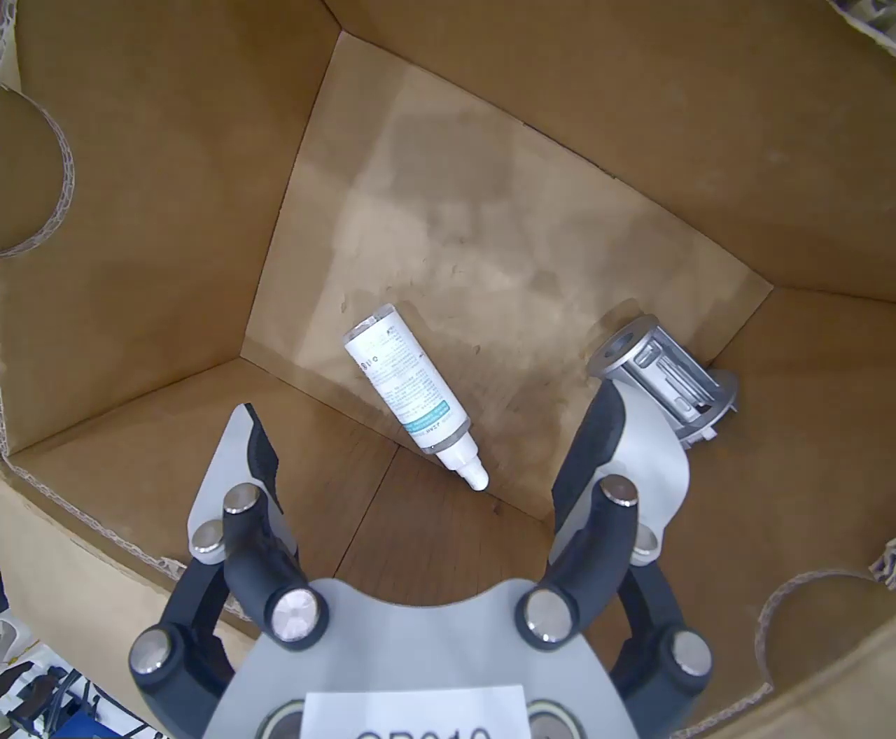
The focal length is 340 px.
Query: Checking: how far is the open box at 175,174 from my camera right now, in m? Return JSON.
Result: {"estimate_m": 0.140}
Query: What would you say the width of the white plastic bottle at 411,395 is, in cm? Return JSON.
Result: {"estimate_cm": 3.8}
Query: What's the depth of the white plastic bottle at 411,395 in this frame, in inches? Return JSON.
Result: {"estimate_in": 8.2}
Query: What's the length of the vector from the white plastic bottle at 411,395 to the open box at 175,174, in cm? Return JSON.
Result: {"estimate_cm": 15.6}
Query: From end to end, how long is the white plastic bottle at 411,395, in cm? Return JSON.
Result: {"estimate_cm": 14.0}
